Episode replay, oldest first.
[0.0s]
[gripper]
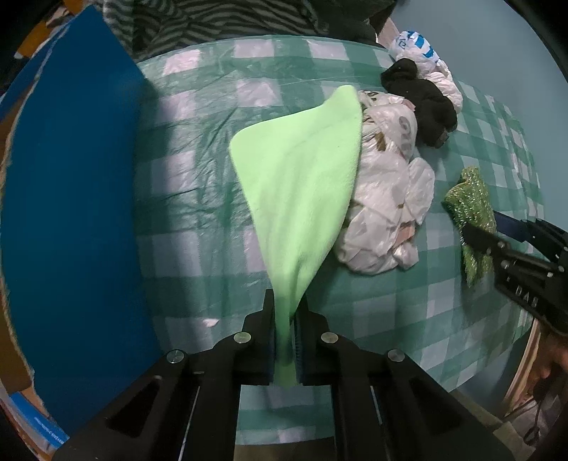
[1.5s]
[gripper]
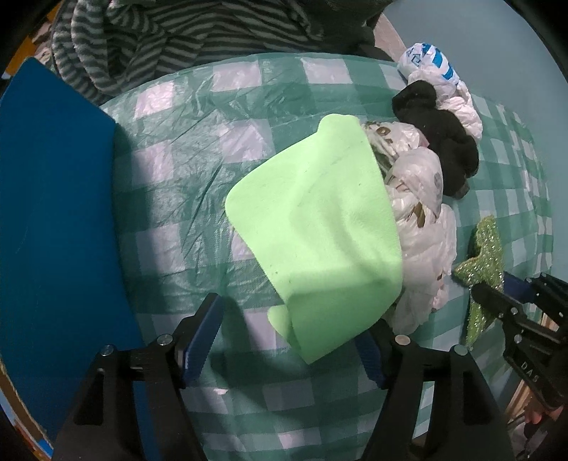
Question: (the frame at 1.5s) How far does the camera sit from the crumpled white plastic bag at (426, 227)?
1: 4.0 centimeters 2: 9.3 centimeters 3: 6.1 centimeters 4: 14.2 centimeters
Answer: 2

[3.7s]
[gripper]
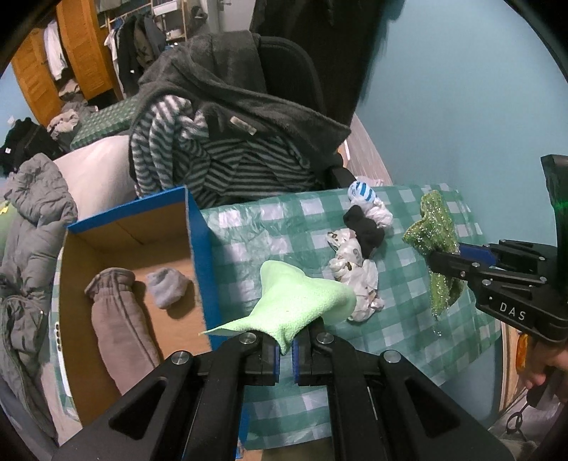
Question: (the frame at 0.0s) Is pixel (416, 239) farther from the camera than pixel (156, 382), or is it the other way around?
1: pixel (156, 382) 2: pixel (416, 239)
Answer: 2

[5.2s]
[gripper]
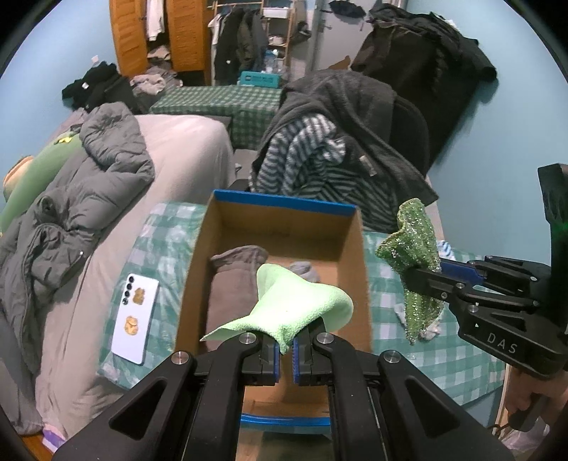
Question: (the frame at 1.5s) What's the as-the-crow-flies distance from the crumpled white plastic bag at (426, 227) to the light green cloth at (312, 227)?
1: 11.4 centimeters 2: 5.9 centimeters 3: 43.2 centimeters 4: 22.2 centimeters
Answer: 2

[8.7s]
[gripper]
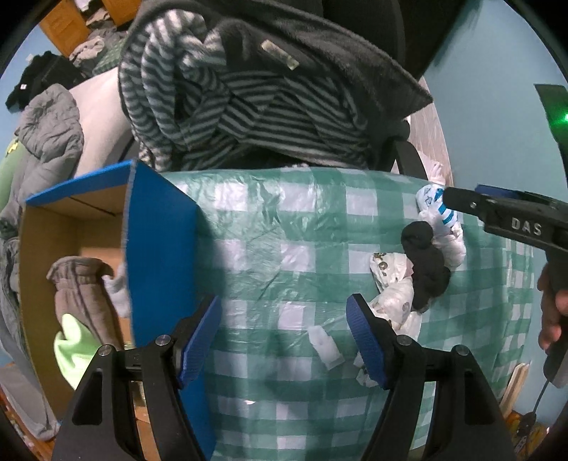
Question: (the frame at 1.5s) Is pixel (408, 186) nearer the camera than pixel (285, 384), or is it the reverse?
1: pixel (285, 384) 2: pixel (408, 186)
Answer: 2

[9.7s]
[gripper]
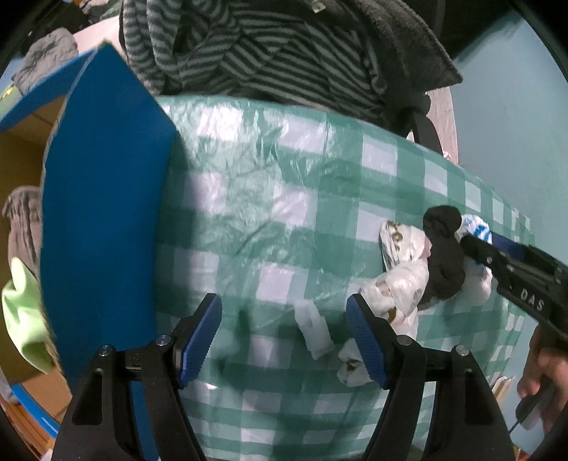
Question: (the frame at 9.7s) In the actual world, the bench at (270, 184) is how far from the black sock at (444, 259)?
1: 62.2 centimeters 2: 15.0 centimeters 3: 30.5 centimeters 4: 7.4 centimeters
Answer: 2

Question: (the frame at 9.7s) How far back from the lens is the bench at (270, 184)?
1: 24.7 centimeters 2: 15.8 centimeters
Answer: 2

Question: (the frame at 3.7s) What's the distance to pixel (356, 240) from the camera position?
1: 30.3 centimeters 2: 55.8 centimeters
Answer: 1

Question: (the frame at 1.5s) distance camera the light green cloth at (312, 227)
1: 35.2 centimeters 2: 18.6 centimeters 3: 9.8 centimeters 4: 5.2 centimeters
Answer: 3

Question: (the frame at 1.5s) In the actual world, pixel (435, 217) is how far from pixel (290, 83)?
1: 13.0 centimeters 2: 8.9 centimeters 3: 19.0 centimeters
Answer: 1

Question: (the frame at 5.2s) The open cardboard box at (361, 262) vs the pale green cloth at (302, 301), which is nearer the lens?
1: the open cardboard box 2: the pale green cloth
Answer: 2

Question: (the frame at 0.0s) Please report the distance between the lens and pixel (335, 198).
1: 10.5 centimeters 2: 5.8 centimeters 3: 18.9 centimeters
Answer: 1

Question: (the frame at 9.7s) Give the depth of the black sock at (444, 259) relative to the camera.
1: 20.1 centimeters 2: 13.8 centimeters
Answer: 2

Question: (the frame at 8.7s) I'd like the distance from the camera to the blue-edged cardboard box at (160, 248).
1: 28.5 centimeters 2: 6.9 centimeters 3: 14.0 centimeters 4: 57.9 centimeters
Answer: 3

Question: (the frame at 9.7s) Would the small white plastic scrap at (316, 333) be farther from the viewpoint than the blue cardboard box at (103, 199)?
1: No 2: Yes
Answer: 2

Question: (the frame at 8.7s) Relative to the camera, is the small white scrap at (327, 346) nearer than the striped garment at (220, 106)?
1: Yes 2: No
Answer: 1

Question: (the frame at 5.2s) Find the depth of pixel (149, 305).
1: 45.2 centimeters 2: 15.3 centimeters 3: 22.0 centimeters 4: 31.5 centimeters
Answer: 4

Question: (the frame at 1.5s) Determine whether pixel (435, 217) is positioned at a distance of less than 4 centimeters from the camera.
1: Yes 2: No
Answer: 2

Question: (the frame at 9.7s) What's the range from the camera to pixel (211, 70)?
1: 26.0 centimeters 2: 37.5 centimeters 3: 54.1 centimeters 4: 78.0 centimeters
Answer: 1

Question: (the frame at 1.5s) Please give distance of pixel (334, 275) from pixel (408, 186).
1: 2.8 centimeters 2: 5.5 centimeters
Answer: 2

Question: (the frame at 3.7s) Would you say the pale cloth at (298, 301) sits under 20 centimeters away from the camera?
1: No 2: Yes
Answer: 2

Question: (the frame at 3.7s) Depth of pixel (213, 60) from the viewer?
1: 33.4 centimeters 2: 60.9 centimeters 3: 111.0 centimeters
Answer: 1

